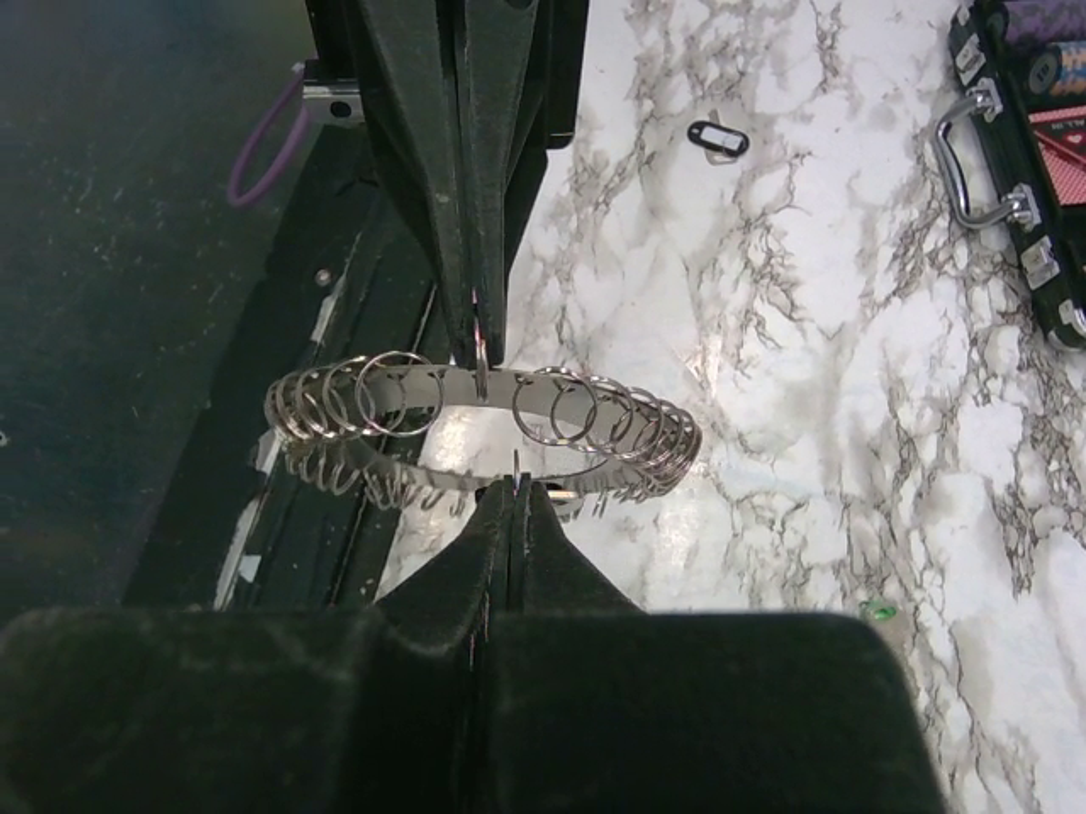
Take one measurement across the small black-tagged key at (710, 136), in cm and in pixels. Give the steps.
Real span: about 4.9 cm
Endpoints: (688, 129), (747, 149)
Span in the image = sqrt((747 - 688)^2 + (149 - 129)^2) = 62 px
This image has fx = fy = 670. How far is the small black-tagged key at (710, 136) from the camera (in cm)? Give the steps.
Depth = focal length * real span / span in the image = 670 * 4.9 / 62 = 53.0 cm
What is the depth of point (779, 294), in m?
0.469
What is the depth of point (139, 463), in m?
0.437
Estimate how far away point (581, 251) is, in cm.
48.5
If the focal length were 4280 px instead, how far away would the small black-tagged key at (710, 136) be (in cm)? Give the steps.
Depth = focal length * real span / span in the image = 4280 * 4.9 / 62 = 338.3 cm
